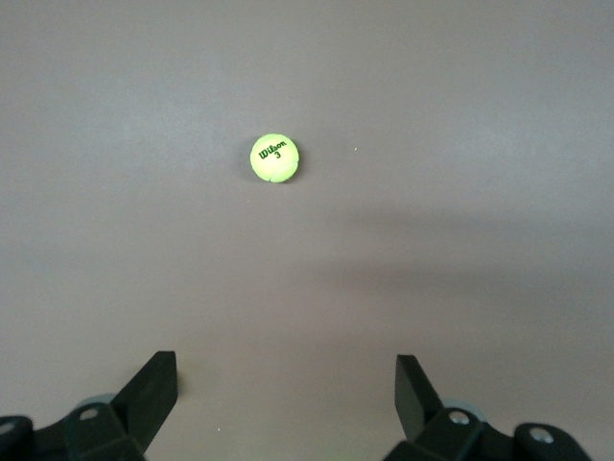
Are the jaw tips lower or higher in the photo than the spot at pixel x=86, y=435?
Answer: higher
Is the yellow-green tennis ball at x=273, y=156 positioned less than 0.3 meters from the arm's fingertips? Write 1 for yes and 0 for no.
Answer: 0
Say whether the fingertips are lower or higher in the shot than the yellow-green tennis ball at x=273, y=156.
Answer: lower
